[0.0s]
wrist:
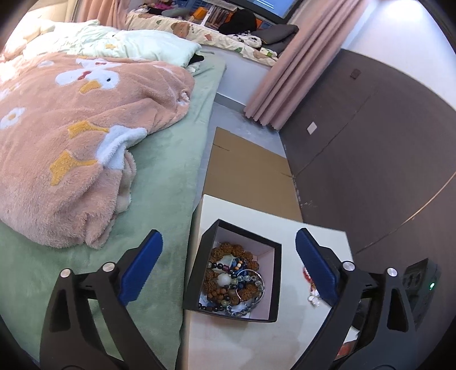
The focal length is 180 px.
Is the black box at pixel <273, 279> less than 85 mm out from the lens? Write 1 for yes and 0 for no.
0
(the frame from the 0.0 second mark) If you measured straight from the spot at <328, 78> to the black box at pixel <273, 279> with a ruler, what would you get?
1692 mm.
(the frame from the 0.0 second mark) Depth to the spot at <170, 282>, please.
198 mm.
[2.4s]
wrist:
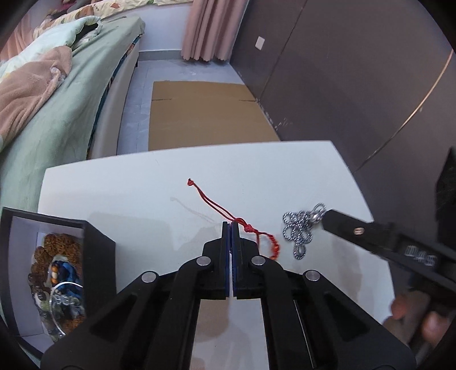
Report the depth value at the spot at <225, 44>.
1150 mm.
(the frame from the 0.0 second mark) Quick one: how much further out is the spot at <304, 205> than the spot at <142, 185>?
873 mm.
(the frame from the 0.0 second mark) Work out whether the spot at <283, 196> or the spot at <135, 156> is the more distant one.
The spot at <283, 196>.
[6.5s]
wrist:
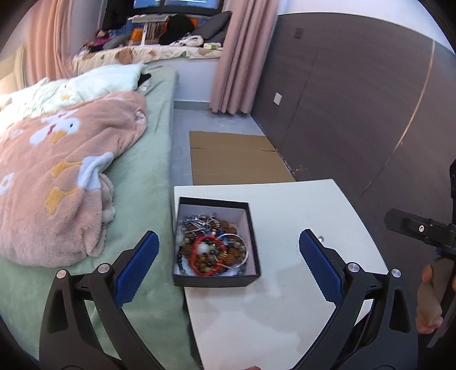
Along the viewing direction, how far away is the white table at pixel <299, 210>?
360 mm.
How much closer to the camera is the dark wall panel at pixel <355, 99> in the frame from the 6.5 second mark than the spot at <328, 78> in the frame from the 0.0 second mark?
557 mm.
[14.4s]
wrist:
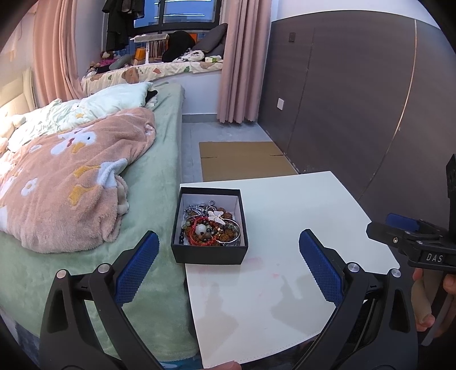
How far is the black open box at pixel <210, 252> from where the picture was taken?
229 mm.
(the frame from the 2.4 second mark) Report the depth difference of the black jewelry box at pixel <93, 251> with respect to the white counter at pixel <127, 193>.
-69 mm.
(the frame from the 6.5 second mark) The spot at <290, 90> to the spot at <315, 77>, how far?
287 mm.
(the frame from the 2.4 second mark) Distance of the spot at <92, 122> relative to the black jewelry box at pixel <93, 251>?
371 mm.
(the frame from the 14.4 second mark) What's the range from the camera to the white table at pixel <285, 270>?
257 mm.
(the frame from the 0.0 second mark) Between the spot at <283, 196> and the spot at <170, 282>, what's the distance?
1073 mm.
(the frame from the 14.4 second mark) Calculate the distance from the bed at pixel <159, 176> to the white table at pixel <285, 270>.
350 mm.
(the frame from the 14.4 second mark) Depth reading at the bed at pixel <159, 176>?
416 mm.
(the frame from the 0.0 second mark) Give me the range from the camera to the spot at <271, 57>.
1267 mm.
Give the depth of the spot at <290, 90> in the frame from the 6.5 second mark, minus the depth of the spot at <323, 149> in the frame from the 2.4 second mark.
893 mm.
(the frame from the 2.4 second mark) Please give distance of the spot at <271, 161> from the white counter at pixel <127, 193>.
170 mm.
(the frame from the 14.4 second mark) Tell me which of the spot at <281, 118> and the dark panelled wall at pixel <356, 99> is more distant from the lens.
The spot at <281, 118>.
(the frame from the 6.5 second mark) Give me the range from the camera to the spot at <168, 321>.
168 mm.
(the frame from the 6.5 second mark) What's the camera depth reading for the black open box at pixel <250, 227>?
243 mm.
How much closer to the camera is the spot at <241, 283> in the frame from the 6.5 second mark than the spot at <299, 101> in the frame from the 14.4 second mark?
909 mm.
